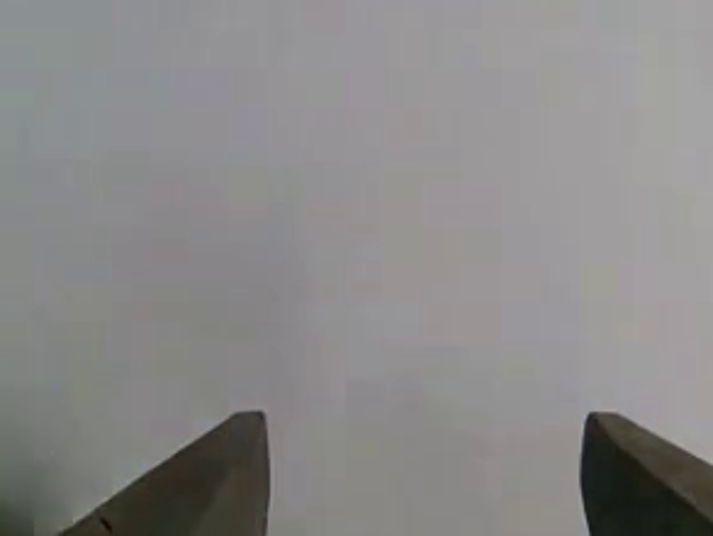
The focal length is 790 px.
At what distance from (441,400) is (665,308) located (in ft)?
0.181

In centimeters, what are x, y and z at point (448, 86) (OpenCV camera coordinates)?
(2.1, -4.0, 17.8)

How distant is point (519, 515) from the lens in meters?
0.183

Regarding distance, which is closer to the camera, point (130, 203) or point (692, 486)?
point (692, 486)

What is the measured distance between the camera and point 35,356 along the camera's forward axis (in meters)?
0.187

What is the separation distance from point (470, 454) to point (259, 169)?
82 millimetres

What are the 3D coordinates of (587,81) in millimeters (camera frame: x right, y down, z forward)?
(51, -41, 177)

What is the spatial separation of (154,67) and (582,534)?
0.483ft

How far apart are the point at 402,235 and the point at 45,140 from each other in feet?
0.280

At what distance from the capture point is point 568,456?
18.2 cm

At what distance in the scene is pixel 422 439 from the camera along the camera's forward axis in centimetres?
18.4

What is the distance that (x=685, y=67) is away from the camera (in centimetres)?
17.5

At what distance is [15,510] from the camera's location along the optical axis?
19.0 centimetres

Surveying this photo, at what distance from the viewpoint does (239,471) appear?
0.278ft

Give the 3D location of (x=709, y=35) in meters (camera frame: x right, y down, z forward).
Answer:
(0.077, -0.051, 0.175)

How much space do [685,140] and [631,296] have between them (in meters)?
0.036

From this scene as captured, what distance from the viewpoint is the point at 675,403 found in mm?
180

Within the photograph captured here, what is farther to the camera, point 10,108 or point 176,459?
point 10,108

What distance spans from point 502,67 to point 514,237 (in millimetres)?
38

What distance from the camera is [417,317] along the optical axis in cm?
18.2

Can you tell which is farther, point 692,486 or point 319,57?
point 319,57
